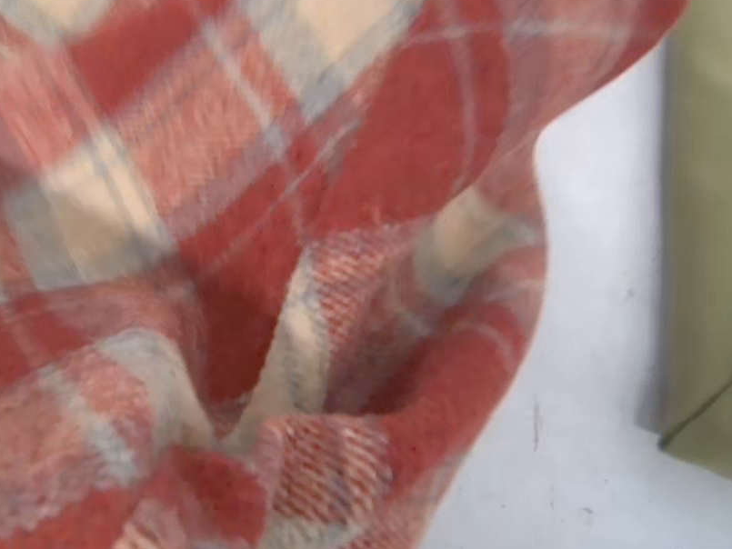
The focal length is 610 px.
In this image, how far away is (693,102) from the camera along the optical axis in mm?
278

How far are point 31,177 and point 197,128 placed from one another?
62 mm

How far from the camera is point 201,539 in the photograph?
82mm

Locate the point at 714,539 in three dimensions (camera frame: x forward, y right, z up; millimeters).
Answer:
(241, 105, -78)

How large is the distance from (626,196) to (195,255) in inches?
6.81

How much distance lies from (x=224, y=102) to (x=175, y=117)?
0.017 meters

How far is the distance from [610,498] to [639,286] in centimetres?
7.3

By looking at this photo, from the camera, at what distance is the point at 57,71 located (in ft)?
0.642

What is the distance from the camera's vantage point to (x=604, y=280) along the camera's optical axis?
26.0cm

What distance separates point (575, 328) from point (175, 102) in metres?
0.162

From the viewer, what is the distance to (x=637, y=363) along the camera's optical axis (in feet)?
0.831

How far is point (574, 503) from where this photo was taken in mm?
231

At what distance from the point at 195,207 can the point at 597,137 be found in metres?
0.171

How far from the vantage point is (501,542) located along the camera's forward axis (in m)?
0.221

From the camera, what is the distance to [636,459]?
0.242 metres

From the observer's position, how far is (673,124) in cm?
27.9

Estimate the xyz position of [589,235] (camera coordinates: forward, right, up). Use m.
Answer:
(0.265, 0.080, 0.015)

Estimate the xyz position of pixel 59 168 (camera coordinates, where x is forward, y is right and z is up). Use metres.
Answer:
(0.191, -0.105, 0.034)
